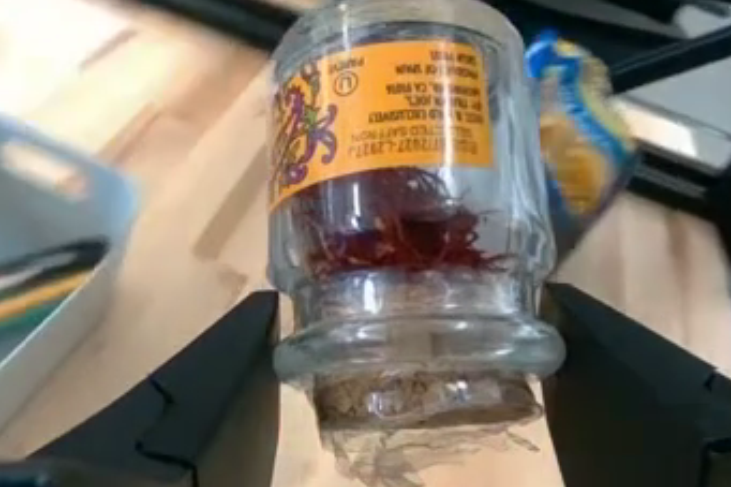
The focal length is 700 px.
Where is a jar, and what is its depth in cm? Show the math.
Position in the image: (406, 189)
Edge pixels: (268, 257), (549, 226)
Size in pixels = sqrt((549 - 268)**2 + (257 - 226)**2) = 283 px
Physical size ~ 3.9 cm
Depth = focal length * physical size / size in pixels = 700 * 3.9 / 283 = 9.6 cm
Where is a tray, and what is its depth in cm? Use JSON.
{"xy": [56, 200], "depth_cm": 40.1}
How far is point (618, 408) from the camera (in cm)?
7.6
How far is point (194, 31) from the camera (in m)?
0.677
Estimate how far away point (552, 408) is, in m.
0.094
